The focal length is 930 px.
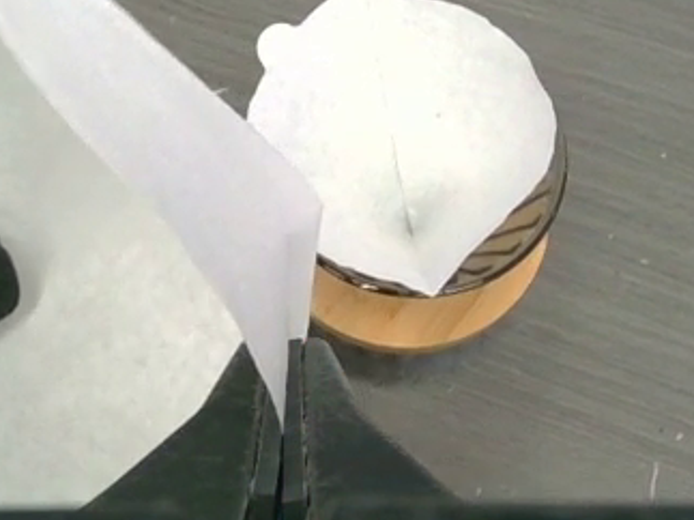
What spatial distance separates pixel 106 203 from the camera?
0.499 ft

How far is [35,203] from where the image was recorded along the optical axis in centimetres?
15.2

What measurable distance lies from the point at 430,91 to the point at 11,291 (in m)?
0.194

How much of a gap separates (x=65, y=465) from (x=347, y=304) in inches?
8.57

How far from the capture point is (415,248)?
304mm

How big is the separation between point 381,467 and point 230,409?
0.076 feet

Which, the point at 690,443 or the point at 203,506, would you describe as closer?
the point at 203,506

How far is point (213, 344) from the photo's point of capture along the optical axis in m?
0.153

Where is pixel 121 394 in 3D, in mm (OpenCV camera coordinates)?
(-40, 24, 162)

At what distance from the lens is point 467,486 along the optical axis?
0.458m

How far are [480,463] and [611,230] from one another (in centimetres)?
14.3

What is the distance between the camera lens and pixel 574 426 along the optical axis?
1.533 feet

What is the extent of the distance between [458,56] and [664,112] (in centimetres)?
24.8

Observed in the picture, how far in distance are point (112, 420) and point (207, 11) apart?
1.388ft

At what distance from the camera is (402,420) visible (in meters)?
0.468

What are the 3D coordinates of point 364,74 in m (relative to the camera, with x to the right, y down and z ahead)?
(0.005, -0.064, 0.322)

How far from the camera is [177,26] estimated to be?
1.778 feet

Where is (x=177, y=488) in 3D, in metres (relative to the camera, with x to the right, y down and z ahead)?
(-0.016, 0.021, 0.084)

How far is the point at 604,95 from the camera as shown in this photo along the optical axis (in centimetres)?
52.8
